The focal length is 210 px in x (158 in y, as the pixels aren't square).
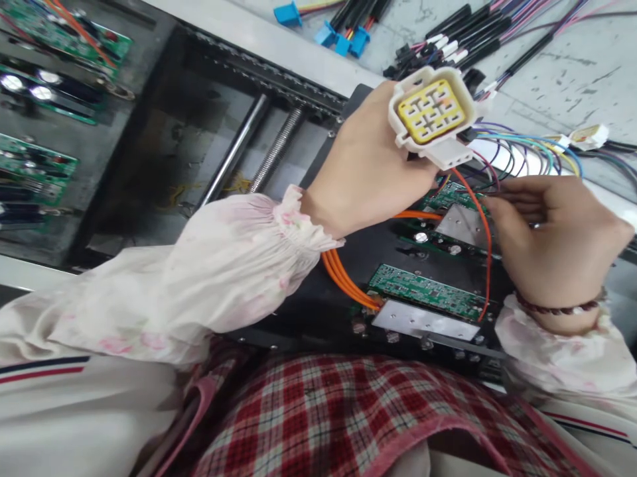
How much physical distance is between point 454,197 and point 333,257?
0.151 meters

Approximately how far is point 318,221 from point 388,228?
0.118m

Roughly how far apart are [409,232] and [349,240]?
0.064m

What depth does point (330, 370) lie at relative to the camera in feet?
0.556

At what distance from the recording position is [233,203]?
0.128m

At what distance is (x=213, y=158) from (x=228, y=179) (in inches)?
1.67

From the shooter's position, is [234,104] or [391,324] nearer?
[391,324]

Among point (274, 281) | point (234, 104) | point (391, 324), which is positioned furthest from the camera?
point (234, 104)

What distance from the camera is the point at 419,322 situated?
0.636 feet

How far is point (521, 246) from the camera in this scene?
0.403 ft

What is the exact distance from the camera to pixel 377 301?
0.209 m

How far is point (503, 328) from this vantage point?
188 mm

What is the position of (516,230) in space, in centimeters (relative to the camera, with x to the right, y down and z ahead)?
(14.9, -0.8, 12.8)

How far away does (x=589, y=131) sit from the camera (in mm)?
160

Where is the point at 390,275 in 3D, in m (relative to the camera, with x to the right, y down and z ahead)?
(0.080, 0.054, 0.219)

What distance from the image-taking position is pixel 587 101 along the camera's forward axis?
15.9cm

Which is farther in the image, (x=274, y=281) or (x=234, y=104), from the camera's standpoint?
(x=234, y=104)

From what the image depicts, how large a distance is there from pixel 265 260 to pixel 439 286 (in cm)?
20.0

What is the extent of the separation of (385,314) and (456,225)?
0.133 meters

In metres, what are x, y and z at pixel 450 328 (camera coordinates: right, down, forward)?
(0.135, 0.123, 0.191)

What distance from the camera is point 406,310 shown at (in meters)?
0.194

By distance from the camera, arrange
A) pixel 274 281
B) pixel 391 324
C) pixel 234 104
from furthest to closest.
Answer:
pixel 234 104, pixel 391 324, pixel 274 281
